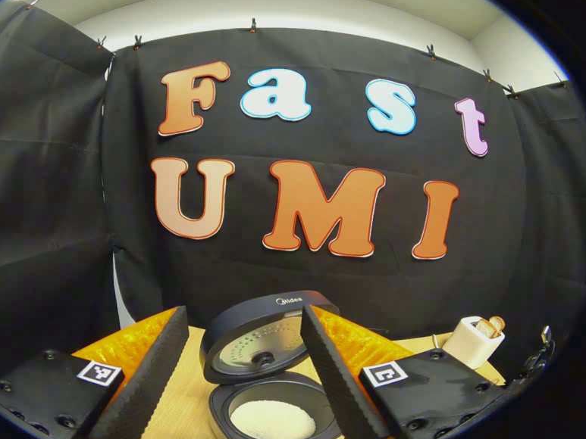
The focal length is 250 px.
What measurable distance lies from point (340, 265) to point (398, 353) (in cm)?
67.2

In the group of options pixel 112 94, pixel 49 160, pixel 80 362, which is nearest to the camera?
pixel 80 362

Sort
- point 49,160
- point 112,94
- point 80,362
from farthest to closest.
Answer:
point 112,94 → point 49,160 → point 80,362

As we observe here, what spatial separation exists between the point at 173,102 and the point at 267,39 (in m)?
0.468

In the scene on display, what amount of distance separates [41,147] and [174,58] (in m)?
0.652

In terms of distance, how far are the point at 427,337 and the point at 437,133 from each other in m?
0.886

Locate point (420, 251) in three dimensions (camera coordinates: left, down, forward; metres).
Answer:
(-0.449, 0.126, 0.758)

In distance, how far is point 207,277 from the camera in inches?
30.72

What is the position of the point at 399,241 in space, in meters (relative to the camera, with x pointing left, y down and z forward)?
(-0.356, 0.081, 0.752)

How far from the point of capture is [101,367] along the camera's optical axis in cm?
5.5

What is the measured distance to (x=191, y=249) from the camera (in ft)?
2.525

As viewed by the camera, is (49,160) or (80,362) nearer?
(80,362)

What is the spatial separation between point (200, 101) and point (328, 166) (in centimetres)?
50.7

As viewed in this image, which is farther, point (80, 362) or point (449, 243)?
point (449, 243)

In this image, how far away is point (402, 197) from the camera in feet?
2.424

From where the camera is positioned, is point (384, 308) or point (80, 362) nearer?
point (80, 362)

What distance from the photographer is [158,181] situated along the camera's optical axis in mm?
750

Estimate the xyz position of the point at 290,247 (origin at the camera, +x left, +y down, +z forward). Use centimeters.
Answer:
(0.5, 9.6, 73.8)

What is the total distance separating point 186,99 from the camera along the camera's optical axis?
0.708m

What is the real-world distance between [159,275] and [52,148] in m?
0.693

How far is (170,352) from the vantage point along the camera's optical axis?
10.0 centimetres

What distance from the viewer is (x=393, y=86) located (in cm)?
70.8

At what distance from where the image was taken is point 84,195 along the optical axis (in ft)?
2.073
